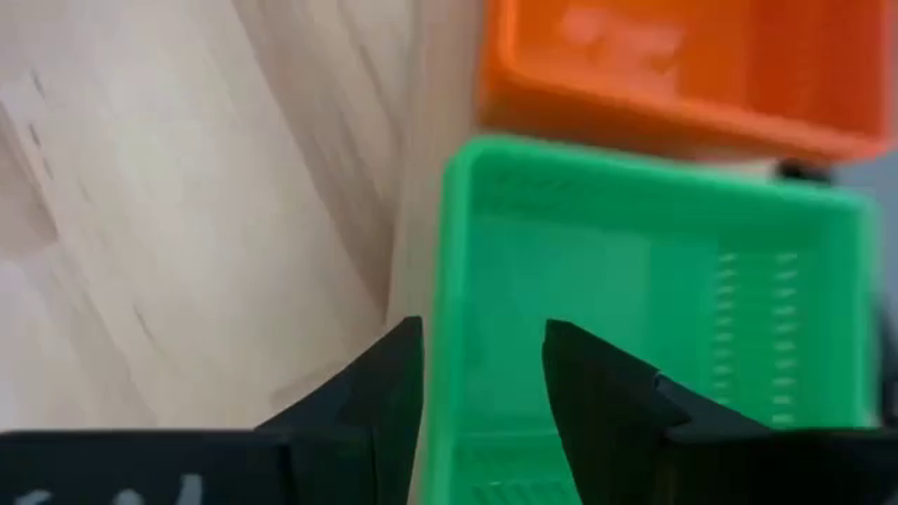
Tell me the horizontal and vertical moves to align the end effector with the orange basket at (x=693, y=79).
Right: 0.111 m, then up: 0.058 m
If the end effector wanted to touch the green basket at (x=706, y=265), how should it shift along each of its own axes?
Right: 0.110 m, then down: 0.023 m, then forward: 0.100 m
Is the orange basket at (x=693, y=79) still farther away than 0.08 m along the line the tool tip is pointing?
Yes
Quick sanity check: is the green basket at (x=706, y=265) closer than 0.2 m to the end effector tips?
Yes
